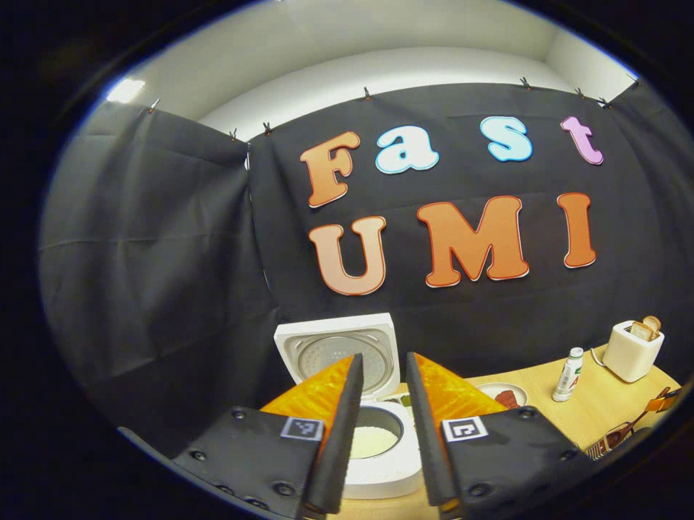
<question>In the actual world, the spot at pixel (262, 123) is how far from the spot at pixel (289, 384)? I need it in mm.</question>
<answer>Roughly 1701 mm</answer>
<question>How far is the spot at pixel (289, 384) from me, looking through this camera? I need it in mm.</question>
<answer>Roughly 1019 mm</answer>
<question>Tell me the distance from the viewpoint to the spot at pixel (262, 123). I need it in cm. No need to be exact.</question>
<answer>Roughly 115 cm</answer>
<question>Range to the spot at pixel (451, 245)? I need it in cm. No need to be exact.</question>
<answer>Roughly 69 cm</answer>
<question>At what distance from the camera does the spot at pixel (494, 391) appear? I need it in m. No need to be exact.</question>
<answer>Roughly 0.49 m</answer>
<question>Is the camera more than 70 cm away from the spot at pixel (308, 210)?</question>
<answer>Yes</answer>
